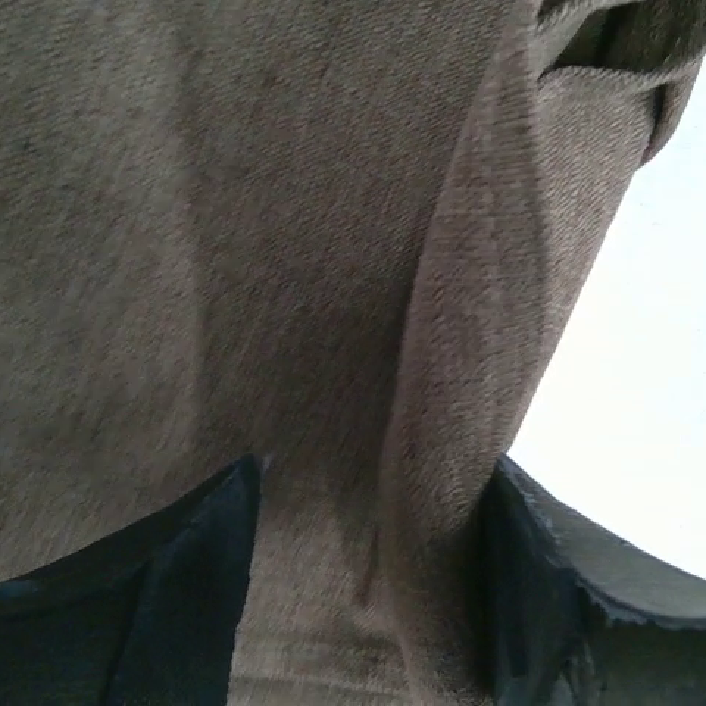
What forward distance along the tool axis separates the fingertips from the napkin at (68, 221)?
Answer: 12 millimetres
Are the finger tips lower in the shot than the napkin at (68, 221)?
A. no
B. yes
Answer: B
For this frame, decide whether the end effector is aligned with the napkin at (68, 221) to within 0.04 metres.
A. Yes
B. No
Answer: B
